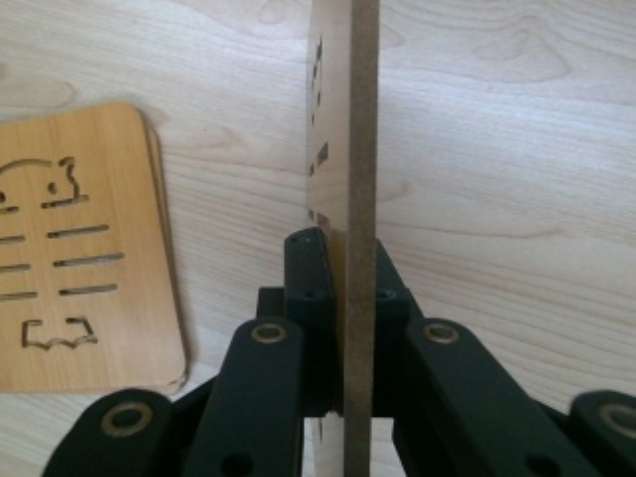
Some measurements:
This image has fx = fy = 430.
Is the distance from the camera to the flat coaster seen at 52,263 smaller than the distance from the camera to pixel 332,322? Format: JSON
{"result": false}
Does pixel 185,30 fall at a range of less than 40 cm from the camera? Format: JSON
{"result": true}
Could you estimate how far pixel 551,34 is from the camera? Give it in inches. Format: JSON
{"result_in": 7.0}
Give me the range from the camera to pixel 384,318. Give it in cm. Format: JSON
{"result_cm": 7.7}
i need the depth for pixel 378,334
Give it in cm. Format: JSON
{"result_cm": 7.7}
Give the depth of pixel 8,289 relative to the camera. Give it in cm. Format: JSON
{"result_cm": 21.7}
